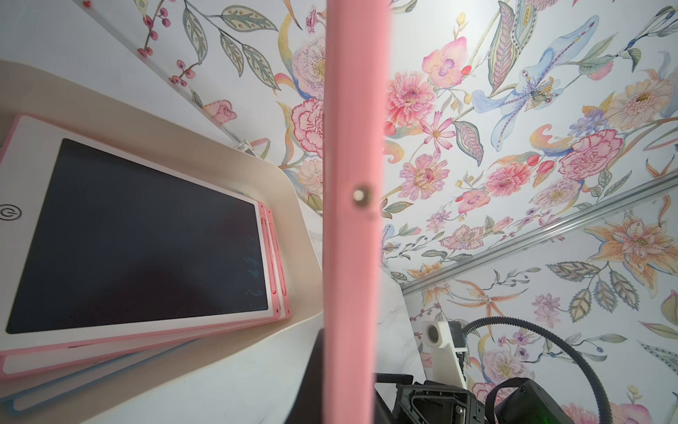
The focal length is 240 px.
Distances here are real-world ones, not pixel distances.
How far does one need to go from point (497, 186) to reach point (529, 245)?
33.2cm

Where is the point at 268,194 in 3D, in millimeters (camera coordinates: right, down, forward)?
(-136, -31, 457)

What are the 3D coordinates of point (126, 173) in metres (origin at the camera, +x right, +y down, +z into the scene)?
(-0.232, -0.039, 0.257)

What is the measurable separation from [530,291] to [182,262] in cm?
100.0

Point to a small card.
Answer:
(246, 148)

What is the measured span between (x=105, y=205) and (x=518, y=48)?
2.266 ft

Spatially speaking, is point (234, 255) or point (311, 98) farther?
point (311, 98)

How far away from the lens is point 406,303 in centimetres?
104.4

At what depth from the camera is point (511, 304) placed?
0.824 m

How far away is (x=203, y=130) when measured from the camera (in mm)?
430

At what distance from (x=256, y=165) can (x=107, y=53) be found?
248 millimetres

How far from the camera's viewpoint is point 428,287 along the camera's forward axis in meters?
1.020

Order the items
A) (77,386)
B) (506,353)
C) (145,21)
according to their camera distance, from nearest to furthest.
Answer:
(77,386)
(145,21)
(506,353)

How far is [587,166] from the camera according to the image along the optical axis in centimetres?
68.7

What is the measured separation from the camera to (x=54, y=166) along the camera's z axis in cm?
20.9

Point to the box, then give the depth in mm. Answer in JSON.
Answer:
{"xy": [294, 205], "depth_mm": 441}

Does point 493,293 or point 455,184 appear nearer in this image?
point 455,184

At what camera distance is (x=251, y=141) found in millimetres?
544

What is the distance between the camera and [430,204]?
73.2 cm
